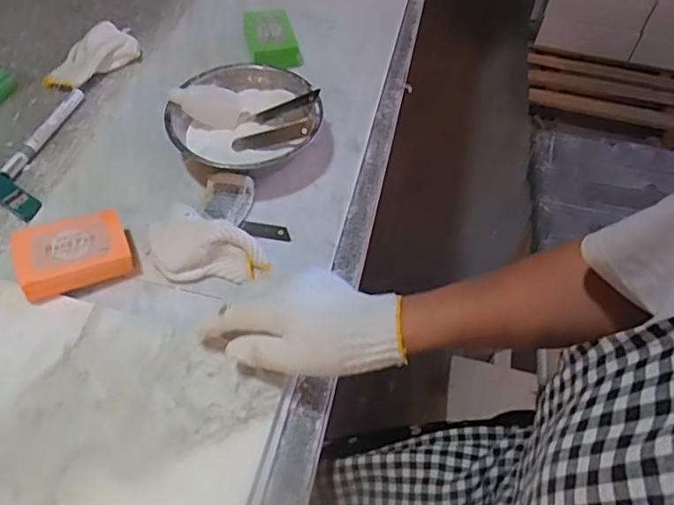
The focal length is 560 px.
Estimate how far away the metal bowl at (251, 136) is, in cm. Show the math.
Edges: (163, 118), (323, 118)
Physical size: about 17.6 cm
Size in the image = 323 - 163 = 160 px
Distance = focal length * physical size / size in the image = 560 * 17.6 / 160 = 61.6 cm
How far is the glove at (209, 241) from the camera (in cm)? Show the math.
Edges: (148, 243), (258, 244)
Physical size: about 10.2 cm
Size in the image = sqrt((258 - 148)^2 + (244 - 243)^2) = 110 px
Distance = focal length * physical size / size in the image = 560 * 10.2 / 110 = 51.9 cm
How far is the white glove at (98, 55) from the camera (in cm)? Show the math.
Edges: (43, 84), (137, 40)
Physical size: about 13.4 cm
Size in the image = sqrt((137 - 43)^2 + (84 - 40)^2) = 104 px
Distance = focal length * physical size / size in the image = 560 * 13.4 / 104 = 72.2 cm
